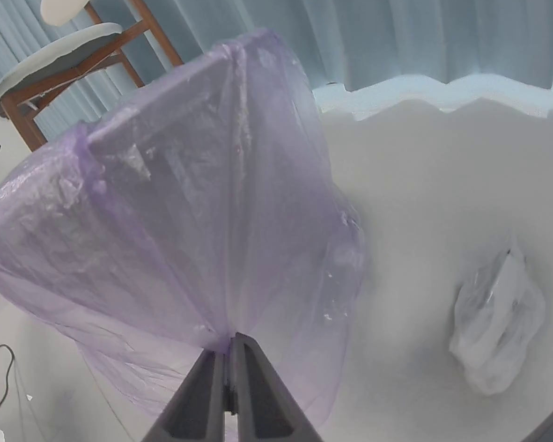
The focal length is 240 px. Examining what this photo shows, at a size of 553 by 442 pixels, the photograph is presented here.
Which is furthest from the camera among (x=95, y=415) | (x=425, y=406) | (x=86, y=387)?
(x=86, y=387)

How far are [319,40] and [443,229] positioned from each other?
53.9 centimetres

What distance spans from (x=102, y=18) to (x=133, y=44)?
6.46 inches

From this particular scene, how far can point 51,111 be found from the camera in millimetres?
1054

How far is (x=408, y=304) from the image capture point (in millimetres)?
223

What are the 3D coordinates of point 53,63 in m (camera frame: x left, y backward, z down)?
(0.431, -0.298, -0.322)

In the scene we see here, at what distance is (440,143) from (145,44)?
878 mm

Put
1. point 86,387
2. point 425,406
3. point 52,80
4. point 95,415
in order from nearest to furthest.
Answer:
point 425,406
point 95,415
point 86,387
point 52,80

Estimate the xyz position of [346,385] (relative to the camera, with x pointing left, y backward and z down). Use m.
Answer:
(-0.067, -0.190, 0.144)

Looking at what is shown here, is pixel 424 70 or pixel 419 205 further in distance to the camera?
pixel 424 70

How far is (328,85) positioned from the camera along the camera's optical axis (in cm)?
62.3

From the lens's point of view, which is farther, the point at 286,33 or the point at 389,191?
the point at 286,33

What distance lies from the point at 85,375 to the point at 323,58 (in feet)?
2.778

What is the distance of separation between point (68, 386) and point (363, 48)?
868 mm

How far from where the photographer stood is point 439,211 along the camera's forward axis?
28.0 centimetres

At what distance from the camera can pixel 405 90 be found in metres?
0.523

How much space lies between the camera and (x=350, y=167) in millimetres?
399

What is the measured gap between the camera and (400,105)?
48.8 centimetres

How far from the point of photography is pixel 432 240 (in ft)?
0.848

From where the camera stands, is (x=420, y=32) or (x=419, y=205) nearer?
(x=419, y=205)

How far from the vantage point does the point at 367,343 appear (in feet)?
0.694

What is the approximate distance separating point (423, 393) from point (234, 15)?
84.7 cm

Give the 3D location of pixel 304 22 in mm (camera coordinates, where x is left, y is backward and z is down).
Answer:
(-89, -506, -492)
